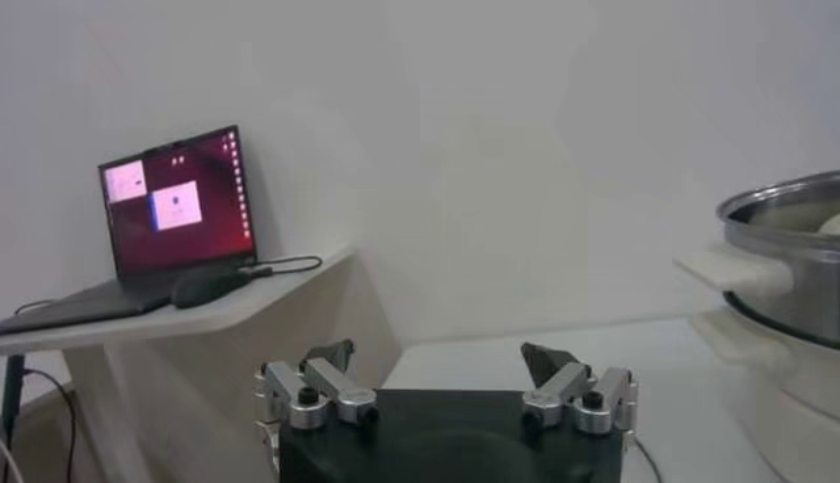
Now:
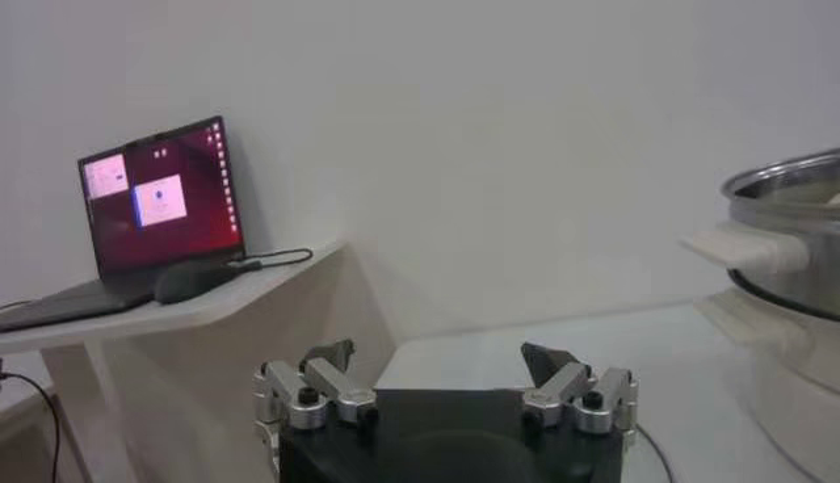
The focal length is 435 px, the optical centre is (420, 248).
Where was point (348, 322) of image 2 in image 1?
[354, 325]
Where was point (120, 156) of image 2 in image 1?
[139, 163]
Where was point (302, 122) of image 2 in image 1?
[314, 132]
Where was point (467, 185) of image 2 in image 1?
[474, 196]
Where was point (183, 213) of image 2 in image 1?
[198, 218]
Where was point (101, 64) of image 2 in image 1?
[123, 74]
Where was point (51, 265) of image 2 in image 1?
[71, 266]
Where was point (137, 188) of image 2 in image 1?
[155, 193]
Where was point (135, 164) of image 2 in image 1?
[154, 171]
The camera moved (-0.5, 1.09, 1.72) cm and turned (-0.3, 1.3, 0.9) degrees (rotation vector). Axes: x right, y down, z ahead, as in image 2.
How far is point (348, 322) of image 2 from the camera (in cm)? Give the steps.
In image 1: (354, 325)
Lens distortion: small
With the camera's turn undone = (354, 325) rotated by (0.3, -1.3, -0.9) degrees = (345, 324)
Shift in x = 345 - 348 = -3 px, too small to triangulate
Estimated depth ~ 81.9 cm
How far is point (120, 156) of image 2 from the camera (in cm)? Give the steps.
In image 1: (139, 163)
Lens distortion: small
With the camera's turn undone = (139, 163) rotated by (0.3, -1.3, -0.9) degrees = (123, 164)
Shift in y = 164 - 156 = 8 px, too small to triangulate
Estimated depth ~ 91.0 cm
